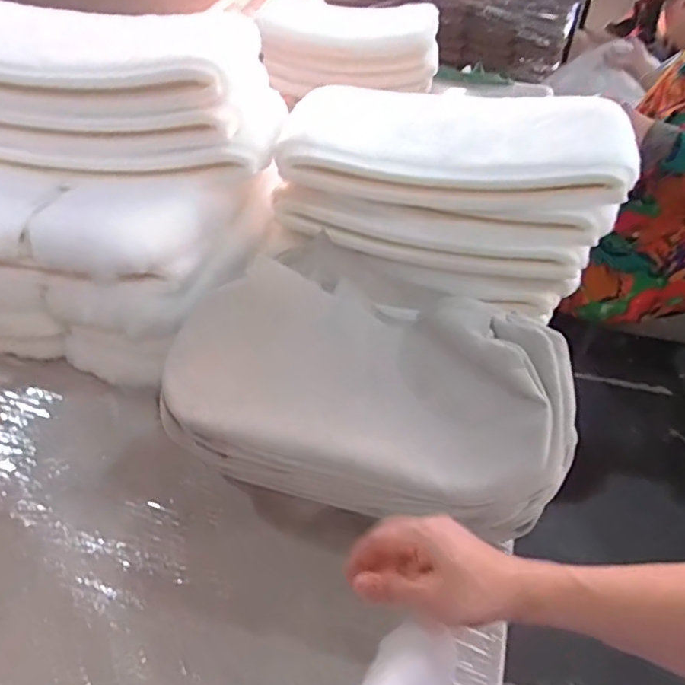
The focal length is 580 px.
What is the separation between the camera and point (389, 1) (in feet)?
8.179

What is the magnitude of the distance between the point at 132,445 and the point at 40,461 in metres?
0.132

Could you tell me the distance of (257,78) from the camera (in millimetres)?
857

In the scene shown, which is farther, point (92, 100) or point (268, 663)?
point (92, 100)

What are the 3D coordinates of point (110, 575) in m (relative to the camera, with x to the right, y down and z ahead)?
(-0.281, 0.282, 0.690)

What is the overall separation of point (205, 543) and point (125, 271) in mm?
361

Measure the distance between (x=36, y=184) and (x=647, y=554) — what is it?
158.1 cm

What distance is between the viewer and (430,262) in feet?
2.925

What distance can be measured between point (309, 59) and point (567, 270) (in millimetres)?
1079

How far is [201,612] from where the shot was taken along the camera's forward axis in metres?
0.663

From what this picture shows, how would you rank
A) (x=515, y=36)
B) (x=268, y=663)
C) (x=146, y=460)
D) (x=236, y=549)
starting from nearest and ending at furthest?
1. (x=268, y=663)
2. (x=236, y=549)
3. (x=146, y=460)
4. (x=515, y=36)

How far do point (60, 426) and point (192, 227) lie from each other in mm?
360

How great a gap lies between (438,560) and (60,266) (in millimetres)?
598

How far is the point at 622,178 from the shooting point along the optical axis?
0.723 meters

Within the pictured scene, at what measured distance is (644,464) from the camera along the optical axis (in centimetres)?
163.3

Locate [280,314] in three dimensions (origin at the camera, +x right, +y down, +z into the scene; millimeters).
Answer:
(-79, -35, 739)

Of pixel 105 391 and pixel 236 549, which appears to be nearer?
pixel 236 549

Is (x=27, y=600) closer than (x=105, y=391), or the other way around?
(x=27, y=600)

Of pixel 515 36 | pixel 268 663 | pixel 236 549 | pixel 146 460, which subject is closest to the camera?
pixel 268 663

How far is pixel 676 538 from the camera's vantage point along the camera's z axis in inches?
57.70

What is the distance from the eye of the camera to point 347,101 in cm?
92.0

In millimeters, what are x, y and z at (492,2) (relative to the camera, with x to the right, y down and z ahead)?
(617, -1394, 2457)

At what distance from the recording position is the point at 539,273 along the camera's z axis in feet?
2.746
